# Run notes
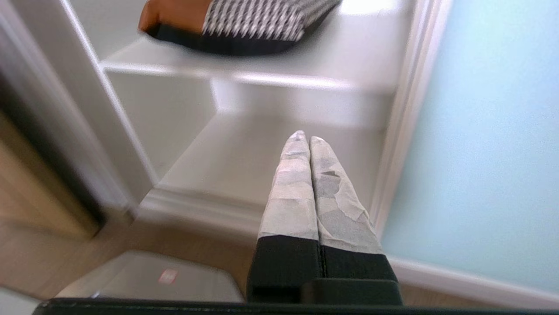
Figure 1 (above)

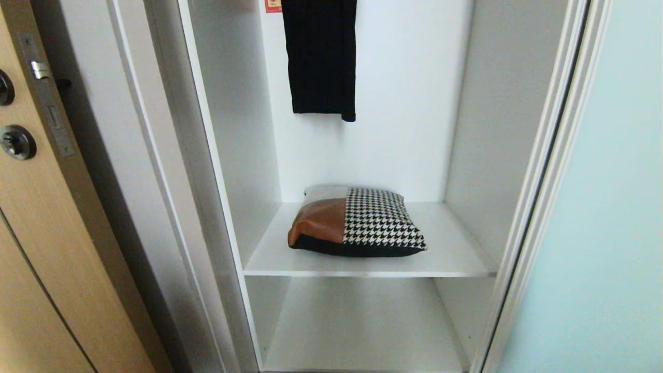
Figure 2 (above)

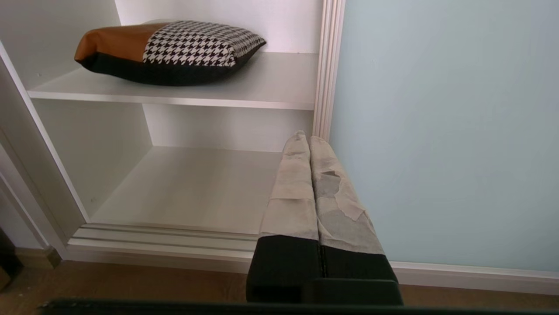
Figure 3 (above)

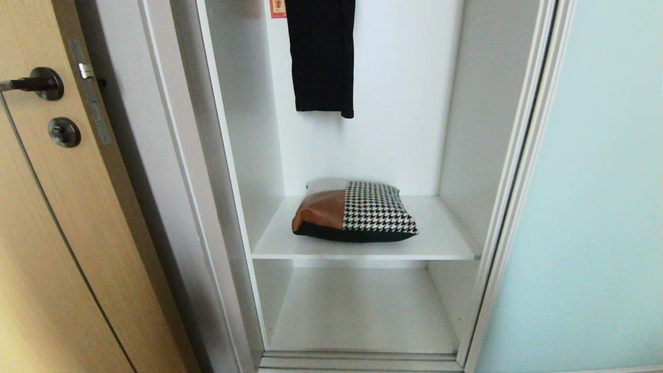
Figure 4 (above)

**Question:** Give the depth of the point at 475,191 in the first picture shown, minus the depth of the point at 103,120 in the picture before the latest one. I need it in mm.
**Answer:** -444 millimeters.

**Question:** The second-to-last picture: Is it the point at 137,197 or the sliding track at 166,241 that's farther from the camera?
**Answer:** The point at 137,197.

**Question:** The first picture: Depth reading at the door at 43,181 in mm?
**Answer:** 793 millimeters.

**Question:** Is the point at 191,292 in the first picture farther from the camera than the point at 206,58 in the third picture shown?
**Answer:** Yes.

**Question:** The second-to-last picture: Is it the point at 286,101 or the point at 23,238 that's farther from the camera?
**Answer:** The point at 23,238.

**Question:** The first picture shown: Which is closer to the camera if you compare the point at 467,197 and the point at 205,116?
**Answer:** The point at 467,197.

